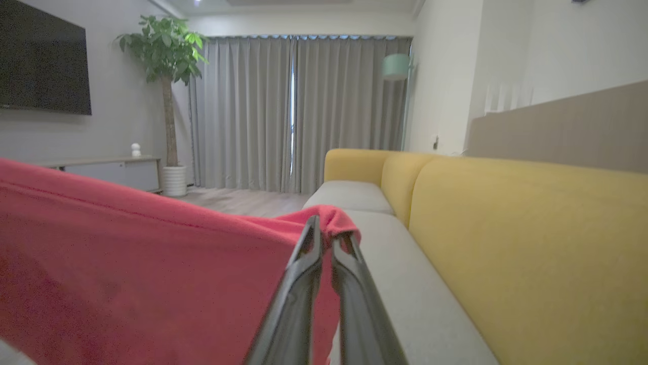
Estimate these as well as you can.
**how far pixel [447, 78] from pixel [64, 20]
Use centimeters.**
293.3

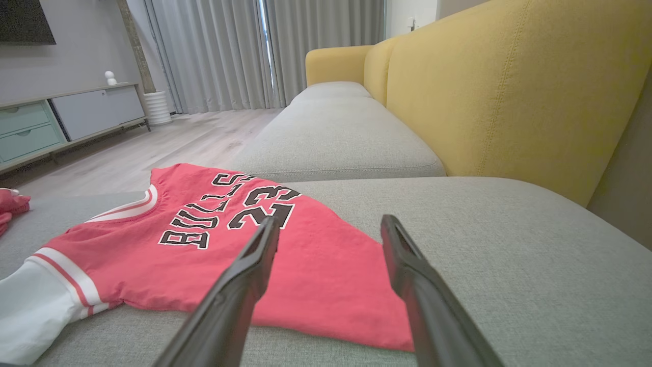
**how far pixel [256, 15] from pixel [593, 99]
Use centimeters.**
360.2

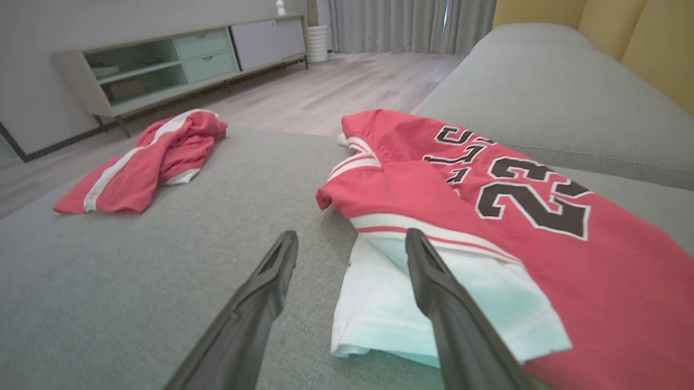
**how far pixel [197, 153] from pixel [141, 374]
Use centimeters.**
27.6

